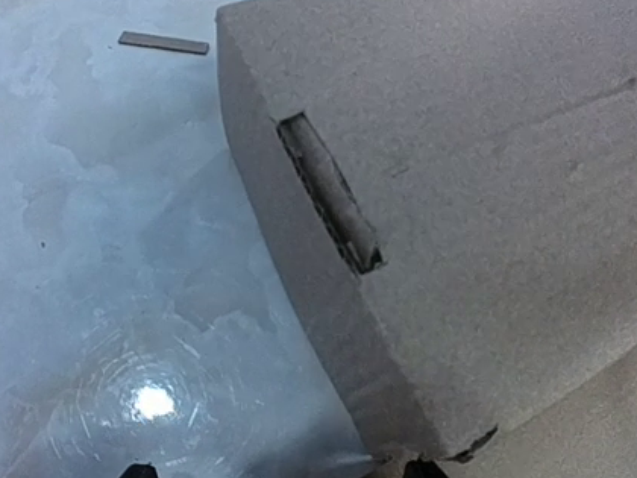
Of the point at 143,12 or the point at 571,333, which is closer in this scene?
the point at 571,333

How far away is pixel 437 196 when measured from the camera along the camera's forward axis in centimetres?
8.6

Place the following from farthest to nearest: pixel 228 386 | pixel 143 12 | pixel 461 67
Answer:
1. pixel 143 12
2. pixel 228 386
3. pixel 461 67

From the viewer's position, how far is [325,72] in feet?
0.308

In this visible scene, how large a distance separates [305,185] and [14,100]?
0.113 meters

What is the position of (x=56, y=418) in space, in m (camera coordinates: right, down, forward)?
(-0.061, 0.043, 0.111)

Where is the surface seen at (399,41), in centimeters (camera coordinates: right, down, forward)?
(1.6, -3.8, 9.9)

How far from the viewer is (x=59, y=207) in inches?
5.20

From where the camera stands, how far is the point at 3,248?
12.6cm

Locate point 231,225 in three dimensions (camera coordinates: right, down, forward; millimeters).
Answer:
(-22, -3, 136)

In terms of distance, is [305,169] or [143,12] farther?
[143,12]

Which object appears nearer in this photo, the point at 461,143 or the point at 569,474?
the point at 461,143

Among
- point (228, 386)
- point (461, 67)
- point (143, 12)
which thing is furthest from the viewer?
point (143, 12)

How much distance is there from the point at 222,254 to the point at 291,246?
0.029 meters

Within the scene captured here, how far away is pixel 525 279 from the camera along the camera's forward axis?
8.2 cm

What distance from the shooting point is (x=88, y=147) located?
140 mm

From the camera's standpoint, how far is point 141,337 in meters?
0.122

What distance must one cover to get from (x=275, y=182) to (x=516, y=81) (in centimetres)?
5.2

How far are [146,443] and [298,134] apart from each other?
77 millimetres

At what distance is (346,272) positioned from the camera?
0.273 feet

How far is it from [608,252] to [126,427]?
0.107 meters

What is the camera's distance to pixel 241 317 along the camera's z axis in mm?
127

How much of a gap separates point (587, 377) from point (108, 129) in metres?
0.134
